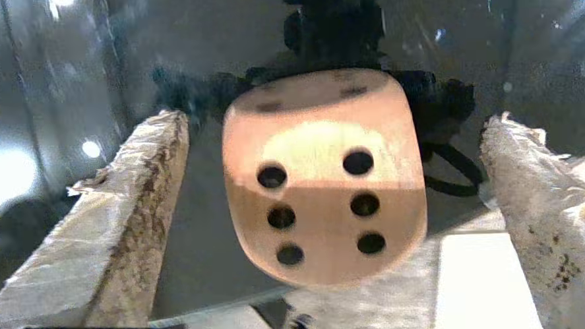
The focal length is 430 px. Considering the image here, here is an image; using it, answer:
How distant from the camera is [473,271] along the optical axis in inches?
25.20

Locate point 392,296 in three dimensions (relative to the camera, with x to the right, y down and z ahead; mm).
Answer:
(155, 207, 669)

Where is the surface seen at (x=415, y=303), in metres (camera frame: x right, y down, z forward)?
(0.193, 0.219, 0.670)

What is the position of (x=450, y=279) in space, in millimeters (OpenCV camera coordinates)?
(240, 175, 648)

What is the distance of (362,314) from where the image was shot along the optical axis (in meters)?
0.69

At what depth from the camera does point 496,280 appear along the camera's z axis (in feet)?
2.10

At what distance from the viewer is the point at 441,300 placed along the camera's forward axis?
26.11 inches

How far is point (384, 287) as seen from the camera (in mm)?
668

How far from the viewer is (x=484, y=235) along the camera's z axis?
2.028 feet

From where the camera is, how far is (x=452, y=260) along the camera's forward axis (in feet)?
2.09

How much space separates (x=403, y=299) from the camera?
67.0cm

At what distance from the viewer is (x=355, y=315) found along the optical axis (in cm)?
68.9
